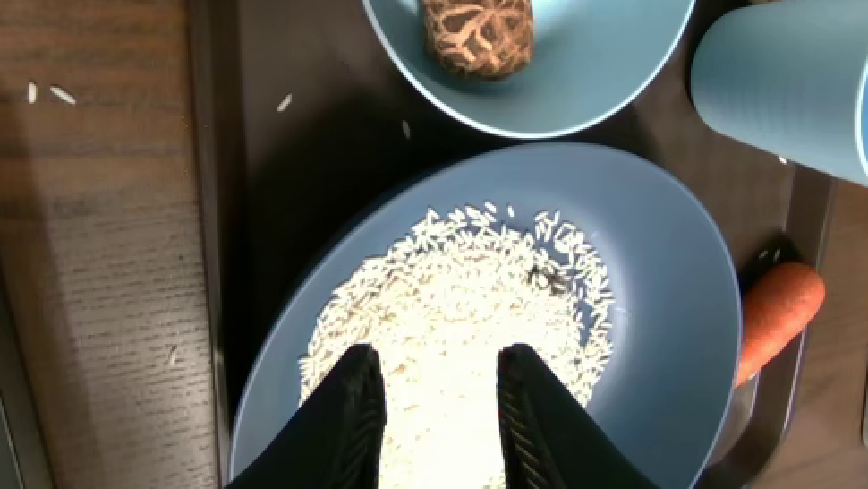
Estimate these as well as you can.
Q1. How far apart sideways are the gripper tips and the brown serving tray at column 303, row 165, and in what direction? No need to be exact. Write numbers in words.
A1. Five centimetres to the left

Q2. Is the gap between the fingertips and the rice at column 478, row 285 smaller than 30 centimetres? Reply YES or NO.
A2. YES

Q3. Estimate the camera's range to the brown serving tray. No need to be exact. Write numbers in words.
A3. Twenty centimetres

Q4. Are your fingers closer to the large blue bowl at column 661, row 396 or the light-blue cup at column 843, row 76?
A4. The light-blue cup

